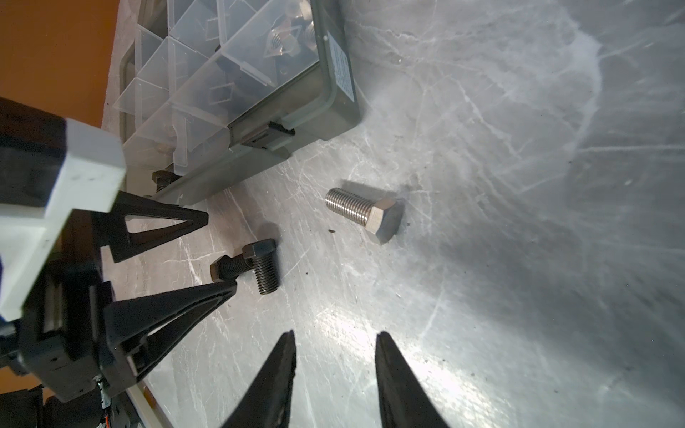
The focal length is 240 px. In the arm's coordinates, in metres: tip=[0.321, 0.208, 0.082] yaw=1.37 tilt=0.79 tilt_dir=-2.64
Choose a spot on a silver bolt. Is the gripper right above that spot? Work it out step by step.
Silver bolt: at (379, 216)
Where the gripper would land: (391, 302)
Error right in the image ≈ 0.003 m
Error up in the image ≈ 0.050 m
Image right, in the arm's axes = (cos(yaw), sin(yaw)) = (cos(1.37), sin(1.37)) = (0.199, 0.980)
Image up, in the arm's axes = (-sin(yaw), cos(yaw)) = (-0.980, 0.199)
Move = error right × image right + error up × image up = 0.003 × (0.199, 0.980) + 0.050 × (-0.980, 0.199) = (-0.048, 0.013) m
Goal = tip + move = (0.321, 0.208) + (-0.048, 0.013) = (0.273, 0.221) m
Length of the move = √((-0.048)² + 0.013²) = 0.050 m
Lined up (within 0.02 m)? 0.050 ≥ 0.02, so no
